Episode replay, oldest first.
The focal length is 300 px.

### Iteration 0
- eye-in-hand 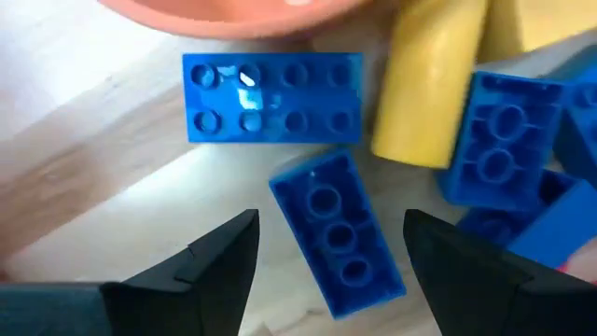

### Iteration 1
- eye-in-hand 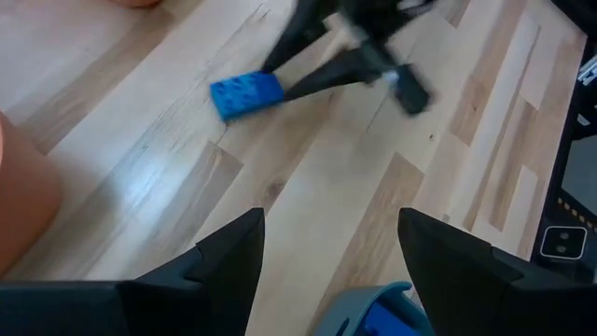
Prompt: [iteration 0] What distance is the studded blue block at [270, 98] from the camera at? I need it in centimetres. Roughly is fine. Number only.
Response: 10

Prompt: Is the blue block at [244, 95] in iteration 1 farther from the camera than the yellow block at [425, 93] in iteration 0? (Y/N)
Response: Y

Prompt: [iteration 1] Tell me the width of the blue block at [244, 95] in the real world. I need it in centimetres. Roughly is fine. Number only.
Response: 4

